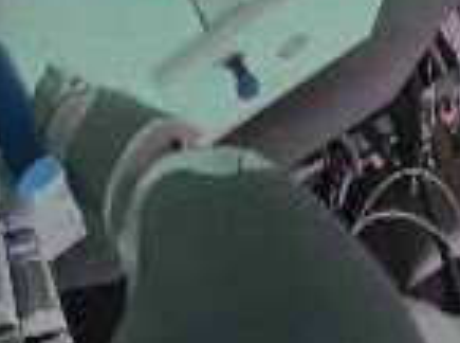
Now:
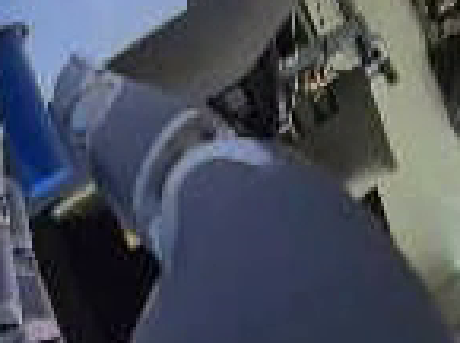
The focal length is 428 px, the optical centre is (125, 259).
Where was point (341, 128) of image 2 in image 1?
out of view
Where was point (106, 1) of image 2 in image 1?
[337, 26]
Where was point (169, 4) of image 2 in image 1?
[363, 31]
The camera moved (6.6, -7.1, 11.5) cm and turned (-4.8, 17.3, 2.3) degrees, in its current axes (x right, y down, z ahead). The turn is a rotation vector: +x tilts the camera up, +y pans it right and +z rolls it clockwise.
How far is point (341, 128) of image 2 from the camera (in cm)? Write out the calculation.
In image 1: out of view, so can't triangulate
Depth by eye ≈ 141.2 cm
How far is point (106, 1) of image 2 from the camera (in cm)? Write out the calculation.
In image 1: (337, 26)
Lens distortion: too large to triangulate
Depth by eye ≈ 16.1 cm
